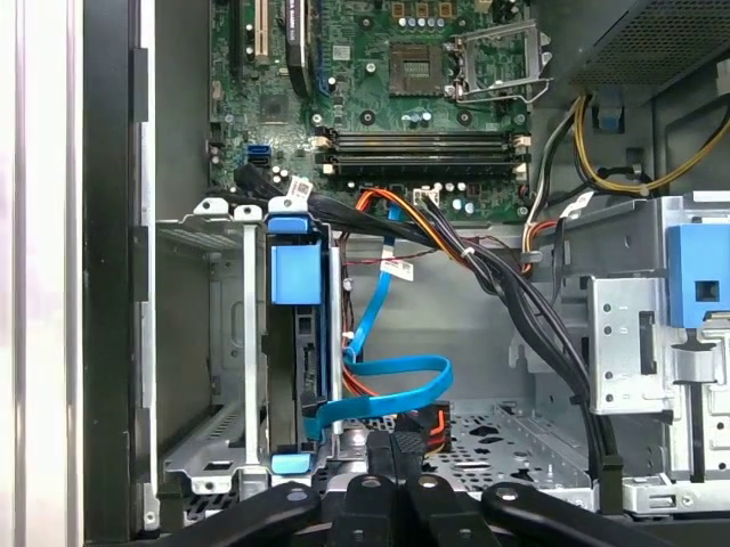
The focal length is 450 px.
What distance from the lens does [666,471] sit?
0.670 ft

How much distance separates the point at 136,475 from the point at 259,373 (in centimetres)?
6.4

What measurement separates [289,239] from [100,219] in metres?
0.077

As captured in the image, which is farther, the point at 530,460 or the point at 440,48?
the point at 440,48

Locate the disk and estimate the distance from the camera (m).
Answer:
(299, 353), 0.205 m

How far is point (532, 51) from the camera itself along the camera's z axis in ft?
1.076

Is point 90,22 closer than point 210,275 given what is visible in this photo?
Yes

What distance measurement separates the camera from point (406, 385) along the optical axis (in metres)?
0.358

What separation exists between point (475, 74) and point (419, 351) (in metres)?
0.218

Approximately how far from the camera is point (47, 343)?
13.89 inches

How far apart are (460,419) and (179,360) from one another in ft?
0.665

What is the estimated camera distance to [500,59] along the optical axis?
1.150 feet

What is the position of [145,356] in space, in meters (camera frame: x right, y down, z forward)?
(-0.091, 0.032, 0.188)

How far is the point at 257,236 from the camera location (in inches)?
8.16

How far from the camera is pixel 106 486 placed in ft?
0.591

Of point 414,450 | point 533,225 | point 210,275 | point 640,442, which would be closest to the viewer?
point 414,450

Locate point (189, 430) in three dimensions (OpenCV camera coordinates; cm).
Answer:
(-10.9, 9.6, 28.5)

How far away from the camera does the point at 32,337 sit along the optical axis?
0.353m

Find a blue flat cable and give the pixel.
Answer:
(388, 372)
